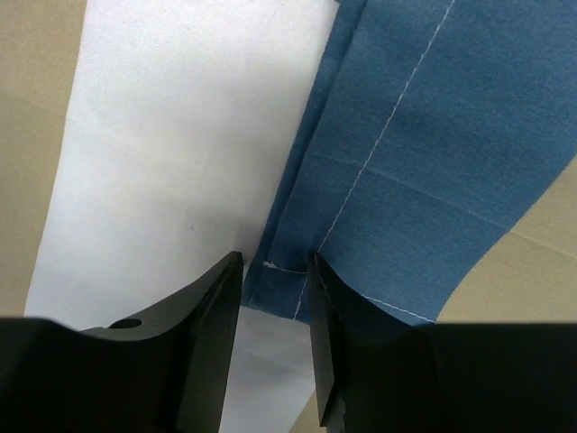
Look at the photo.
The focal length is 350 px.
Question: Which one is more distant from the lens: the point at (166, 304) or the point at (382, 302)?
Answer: the point at (382, 302)

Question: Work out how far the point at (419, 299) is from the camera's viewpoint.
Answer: 15.3 cm

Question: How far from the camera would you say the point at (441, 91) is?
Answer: 12.1 cm

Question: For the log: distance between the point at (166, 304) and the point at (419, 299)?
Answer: 10.9 cm

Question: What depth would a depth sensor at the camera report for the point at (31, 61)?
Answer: 11.9 cm

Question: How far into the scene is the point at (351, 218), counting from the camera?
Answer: 13.9 cm

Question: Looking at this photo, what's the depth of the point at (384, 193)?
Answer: 13.5 cm

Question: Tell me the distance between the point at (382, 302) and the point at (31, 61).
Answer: 16.0 cm

